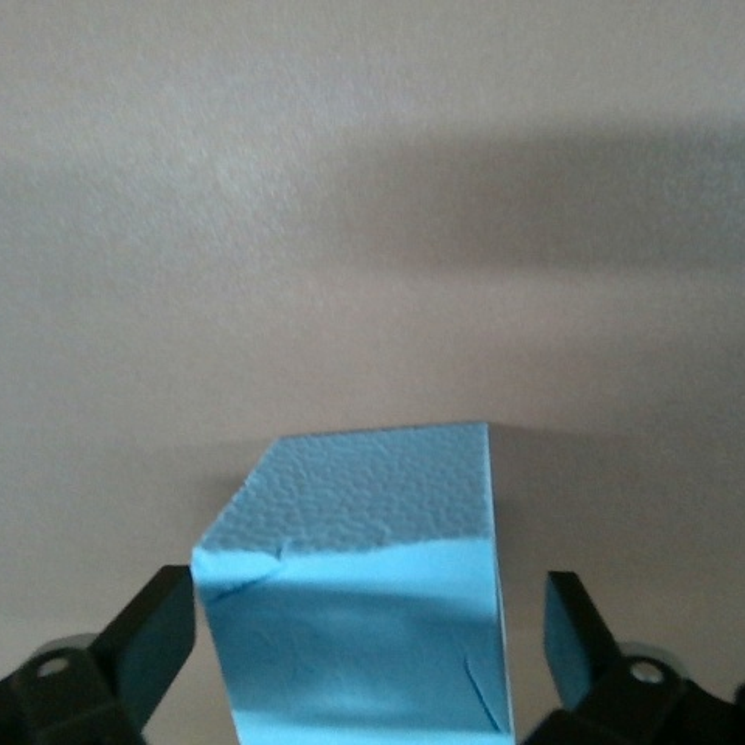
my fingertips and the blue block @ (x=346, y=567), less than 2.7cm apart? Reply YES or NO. NO
